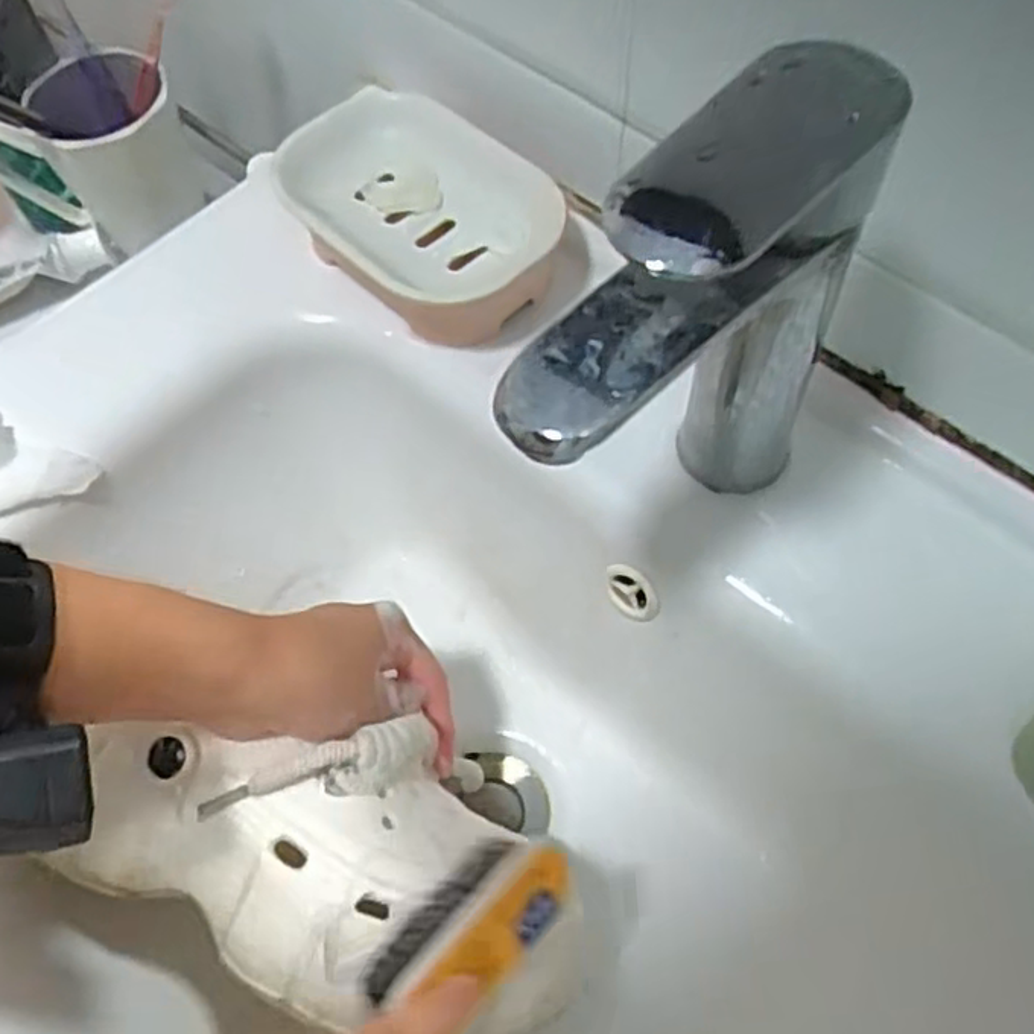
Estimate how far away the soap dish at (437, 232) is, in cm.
46.4
